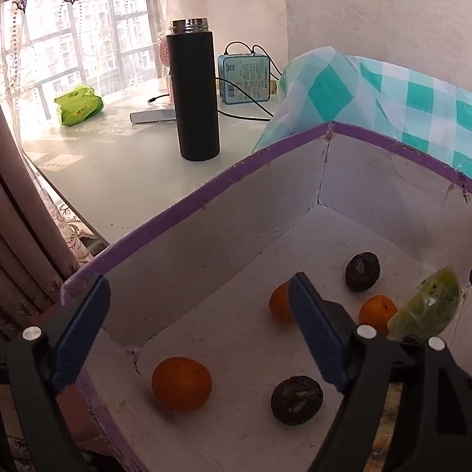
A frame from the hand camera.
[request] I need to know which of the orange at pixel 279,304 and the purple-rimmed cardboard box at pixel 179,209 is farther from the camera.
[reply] orange
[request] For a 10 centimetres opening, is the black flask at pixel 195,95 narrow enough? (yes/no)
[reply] yes
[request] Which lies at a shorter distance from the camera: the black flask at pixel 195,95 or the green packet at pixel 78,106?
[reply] black flask
